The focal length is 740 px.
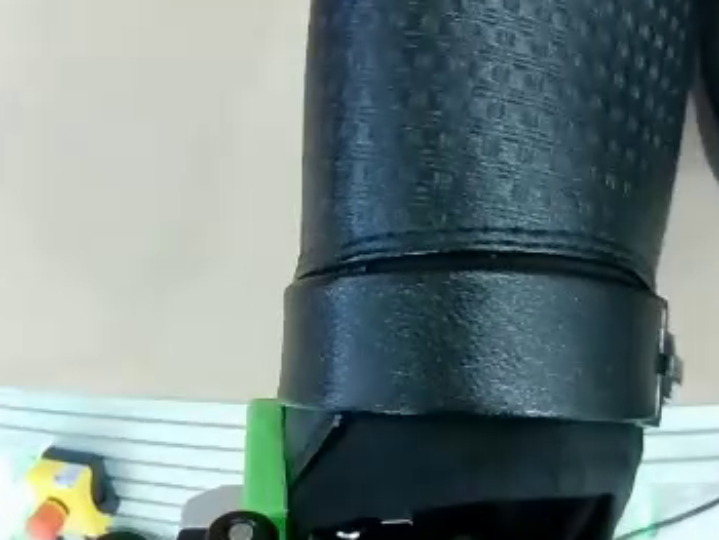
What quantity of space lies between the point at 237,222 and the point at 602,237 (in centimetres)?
32.7

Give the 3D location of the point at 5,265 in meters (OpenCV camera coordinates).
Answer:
(-0.243, -0.001, 0.475)

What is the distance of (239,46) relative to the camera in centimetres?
35.8

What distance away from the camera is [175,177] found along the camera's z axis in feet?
1.33

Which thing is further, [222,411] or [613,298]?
[222,411]

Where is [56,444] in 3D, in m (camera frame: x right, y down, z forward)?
(-0.339, 0.201, 0.783)

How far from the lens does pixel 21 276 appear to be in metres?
0.47

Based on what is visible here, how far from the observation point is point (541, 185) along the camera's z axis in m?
0.10

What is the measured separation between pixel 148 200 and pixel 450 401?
353mm

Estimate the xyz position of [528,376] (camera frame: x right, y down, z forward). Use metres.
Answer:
(0.022, 0.014, 0.094)

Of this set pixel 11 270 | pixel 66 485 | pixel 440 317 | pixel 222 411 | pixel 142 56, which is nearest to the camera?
pixel 440 317

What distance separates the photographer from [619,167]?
0.10 metres

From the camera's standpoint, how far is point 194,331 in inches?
18.01

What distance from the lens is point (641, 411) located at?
0.10 metres

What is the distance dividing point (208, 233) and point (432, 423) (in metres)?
0.34

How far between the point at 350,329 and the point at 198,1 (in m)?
0.30

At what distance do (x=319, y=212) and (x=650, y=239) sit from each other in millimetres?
50

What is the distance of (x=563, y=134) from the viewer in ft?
0.32

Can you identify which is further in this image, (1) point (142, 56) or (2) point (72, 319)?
(2) point (72, 319)

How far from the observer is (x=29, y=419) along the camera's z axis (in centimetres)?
77.5

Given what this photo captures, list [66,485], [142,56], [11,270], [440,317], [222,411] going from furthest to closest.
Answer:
[66,485] > [222,411] > [11,270] > [142,56] > [440,317]

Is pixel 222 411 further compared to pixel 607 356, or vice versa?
pixel 222 411

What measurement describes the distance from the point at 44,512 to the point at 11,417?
0.13m
